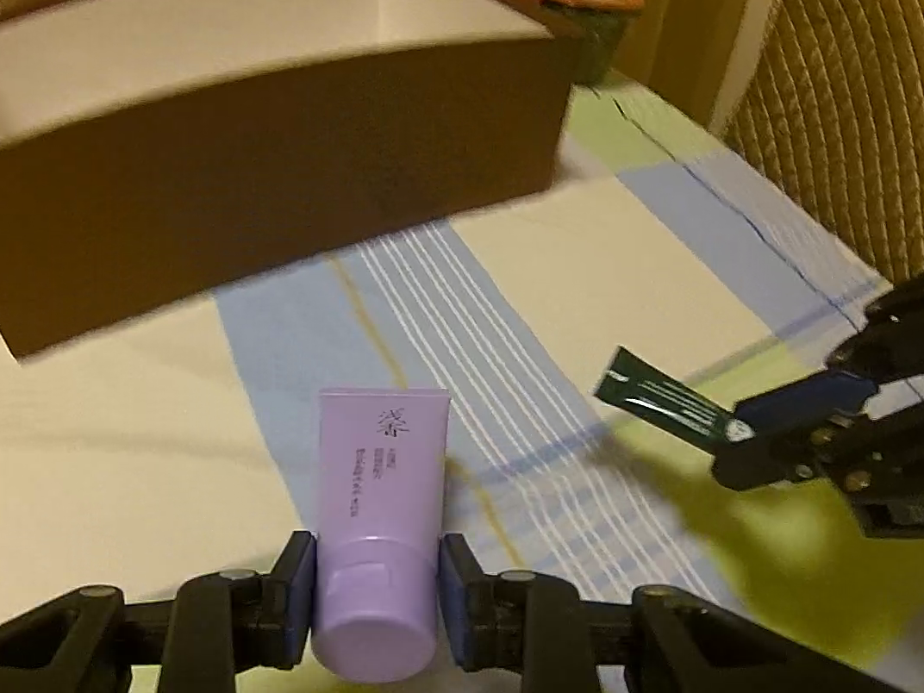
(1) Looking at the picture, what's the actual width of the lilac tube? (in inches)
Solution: ~1.1 inches
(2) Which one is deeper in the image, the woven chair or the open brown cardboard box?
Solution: The woven chair
